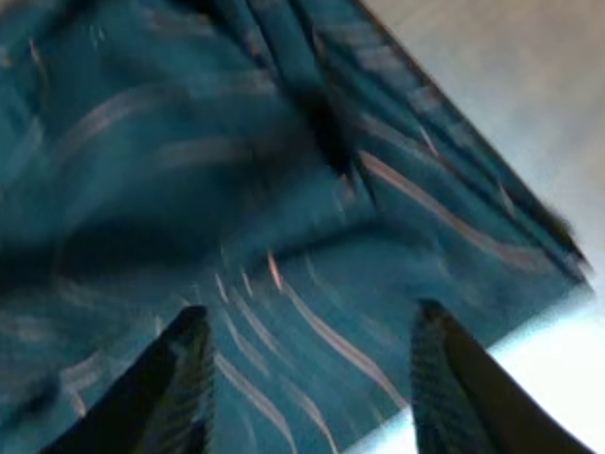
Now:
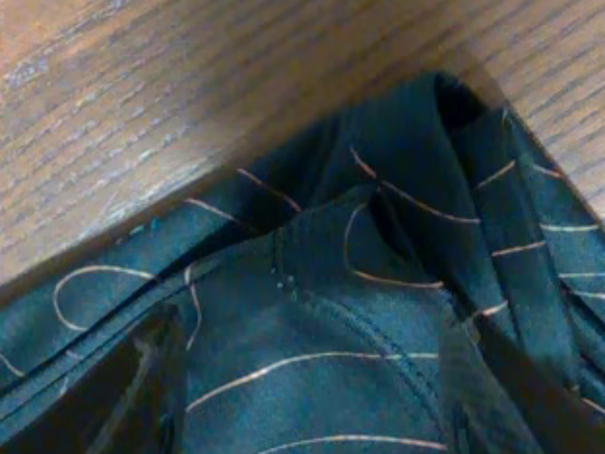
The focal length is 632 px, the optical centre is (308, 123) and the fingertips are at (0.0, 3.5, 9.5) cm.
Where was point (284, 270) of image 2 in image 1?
[98, 33]
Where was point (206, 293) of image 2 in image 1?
[49, 61]
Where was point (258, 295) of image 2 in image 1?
[84, 55]
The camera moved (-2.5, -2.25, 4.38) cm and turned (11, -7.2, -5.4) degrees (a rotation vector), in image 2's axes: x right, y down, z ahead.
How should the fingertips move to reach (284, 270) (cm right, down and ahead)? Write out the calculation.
Match in image 1: (98, 33)
Lens distortion: small
With the camera's turn undone = (98, 33) rotated by (-11, 7.2, 5.4) degrees = (188, 141)
Shift in y = 141 − 270 = -129 px
Pixels from centre = 141 − 123 = 18 px
Depth = (focal length × move down − pixels from centre × move ahead) ÷ shift = (632 × (-2.25) − 18 × 4.38) ÷ (-129) = (-1422 − 78.84) ÷ (-129) = -1500.84 ÷ (-129) = 11.6 cm
Right of the camera = (x − centre x) × depth ÷ focal length = (284 − 308) × 11.6 ÷ 632 = -0.4 cm
Down from the camera = (y − centre y) × depth ÷ focal length = (270 − 123) × 11.6 ÷ 632 = 2.7 cm
From the fingertips = (right, down, depth) − fingertips = (-0.4, 2.7, 11.6) − (0.0, 3.5, 9.5) = (-0.4, -0.8, 2.1) cm
Between the fingers? no
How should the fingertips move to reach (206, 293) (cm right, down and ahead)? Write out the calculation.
Match in image 1: (49, 61)
Lens distortion: small
With the camera's turn undone = (49, 61) rotated by (-11, 7.2, 5.4) degrees = (139, 163)
Shift in y = 163 − 293 = -130 px
Pixels from centre = 163 − 123 = 40 px
Depth = (focal length × move down − pixels from centre × move ahead) ÷ shift = (632 × (-2.25) − 40 × 4.38) ÷ (-130) = (-1422 − 175.2) ÷ (-130) = -1597.2 ÷ (-130) = 12.3 cm
Right of the camera = (x − centre x) × depth ÷ focal length = (206 − 308) × 12.3 ÷ 632 = -2.0 cm
Down from the camera = (y − centre y) × depth ÷ focal length = (293 − 123) × 12.3 ÷ 632 = 3.3 cm
From the fingertips = (right, down, depth) − fingertips = (-2.0, 3.3, 12.3) − (0.0, 3.5, 9.5) = (-2.0, -0.2, 2.8) cm
Between the fingers? no
